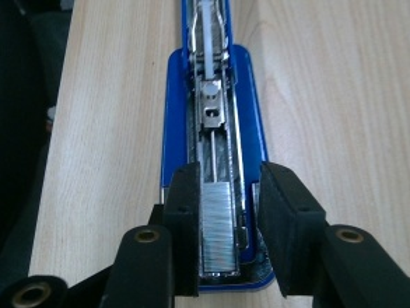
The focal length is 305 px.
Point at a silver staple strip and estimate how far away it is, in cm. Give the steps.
Position in the image: (220, 227)
Edge pixels: (214, 181), (219, 271)
Apparent size = √((219 − 214)² + (271 − 181)²) = 90 px
Physical size ≈ 3.6 cm
Depth = focal length × physical size / apparent size = 305 × 3.6 / 90 = 12.2 cm
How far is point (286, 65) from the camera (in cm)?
18.1
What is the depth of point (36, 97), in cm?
25.0
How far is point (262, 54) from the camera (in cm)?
18.4
